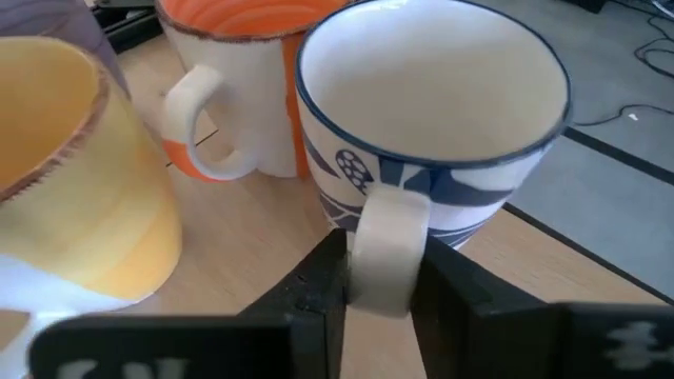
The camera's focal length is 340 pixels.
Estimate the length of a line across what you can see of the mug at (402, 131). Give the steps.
Actual size ≈ 8.3 cm
Edges: (303, 43), (493, 211)
Apparent size = √((493 - 303)² + (211 - 43)²) = 254 px
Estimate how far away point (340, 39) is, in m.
0.129
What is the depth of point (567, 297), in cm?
17.2
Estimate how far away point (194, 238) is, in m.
0.191
